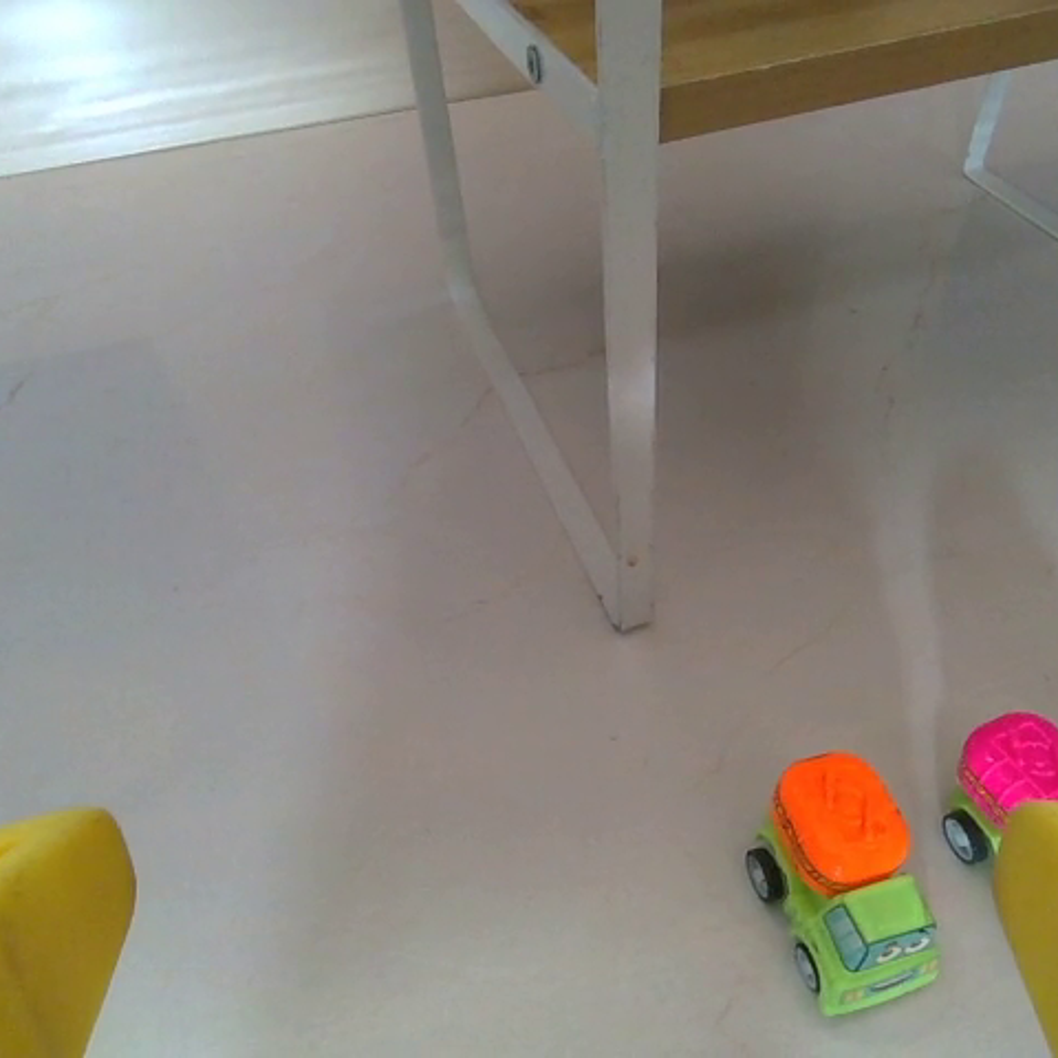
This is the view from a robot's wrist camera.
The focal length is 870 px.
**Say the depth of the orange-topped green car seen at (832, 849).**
Roughly 18.9 centimeters from the viewpoint.

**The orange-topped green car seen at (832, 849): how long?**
around 5.4 centimeters

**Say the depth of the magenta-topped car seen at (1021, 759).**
The depth is 20.2 centimeters.

